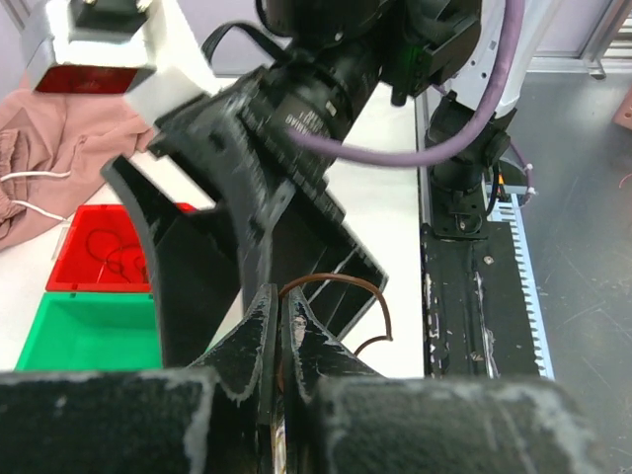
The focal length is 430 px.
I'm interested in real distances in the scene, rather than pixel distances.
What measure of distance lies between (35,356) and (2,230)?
0.233 meters

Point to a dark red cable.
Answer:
(353, 278)

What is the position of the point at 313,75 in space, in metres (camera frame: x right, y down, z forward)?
(-0.002, -0.079, 0.210)

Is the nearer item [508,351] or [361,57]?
[361,57]

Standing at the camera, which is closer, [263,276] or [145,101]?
[263,276]

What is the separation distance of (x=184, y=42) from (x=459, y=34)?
0.511ft

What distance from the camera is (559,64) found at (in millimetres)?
758

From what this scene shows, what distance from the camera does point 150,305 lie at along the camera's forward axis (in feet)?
1.462

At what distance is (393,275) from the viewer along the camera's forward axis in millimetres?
541

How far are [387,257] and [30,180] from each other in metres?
0.519

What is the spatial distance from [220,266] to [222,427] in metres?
0.207

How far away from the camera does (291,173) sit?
0.151m

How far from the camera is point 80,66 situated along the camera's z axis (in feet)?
0.475

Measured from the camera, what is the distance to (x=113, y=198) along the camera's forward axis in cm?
61.1

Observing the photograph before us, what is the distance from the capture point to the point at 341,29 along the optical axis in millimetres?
198

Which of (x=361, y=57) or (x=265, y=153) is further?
(x=361, y=57)

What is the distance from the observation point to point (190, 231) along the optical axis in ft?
0.748

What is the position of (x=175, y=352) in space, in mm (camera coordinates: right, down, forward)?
(-73, 60, 216)
